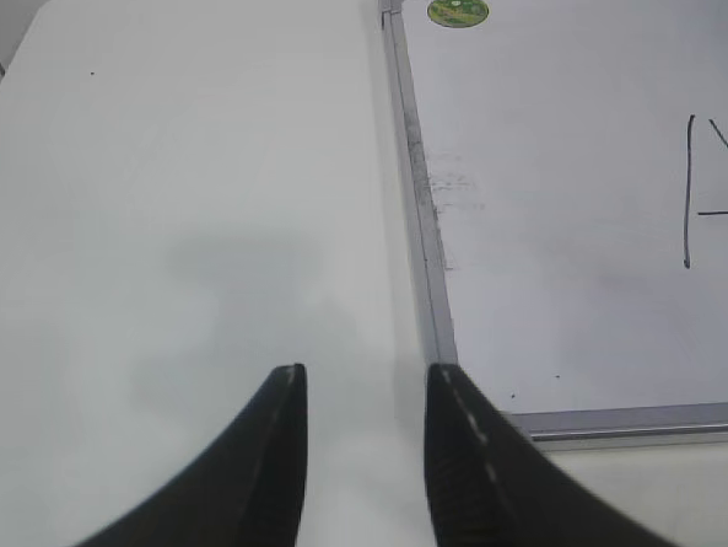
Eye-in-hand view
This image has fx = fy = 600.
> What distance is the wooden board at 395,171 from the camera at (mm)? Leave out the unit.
No wooden board in this image
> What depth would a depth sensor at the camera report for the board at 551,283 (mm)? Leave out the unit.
374
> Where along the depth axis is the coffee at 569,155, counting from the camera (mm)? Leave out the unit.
Can't see any coffee
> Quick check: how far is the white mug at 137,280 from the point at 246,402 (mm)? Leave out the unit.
No white mug in this image
